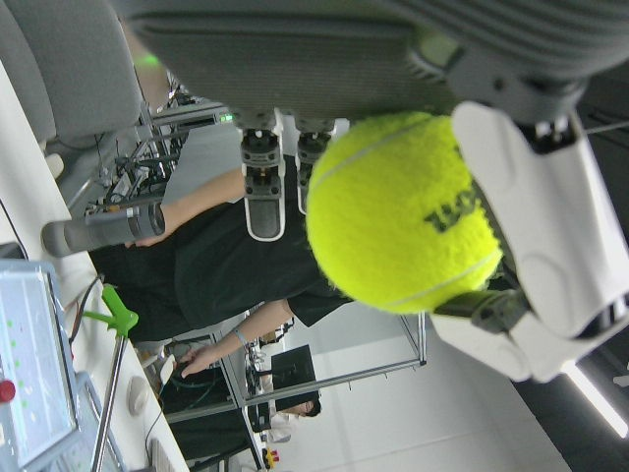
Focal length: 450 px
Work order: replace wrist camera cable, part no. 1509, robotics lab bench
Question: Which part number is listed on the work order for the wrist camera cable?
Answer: Part no. 1509

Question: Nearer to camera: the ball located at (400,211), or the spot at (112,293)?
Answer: ball located at (400,211)

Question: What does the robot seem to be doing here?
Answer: Gripping a ball

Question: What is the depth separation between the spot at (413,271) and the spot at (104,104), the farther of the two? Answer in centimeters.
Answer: 128.6

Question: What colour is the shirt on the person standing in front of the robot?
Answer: Black

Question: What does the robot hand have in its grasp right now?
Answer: It is holding a tennis ball.

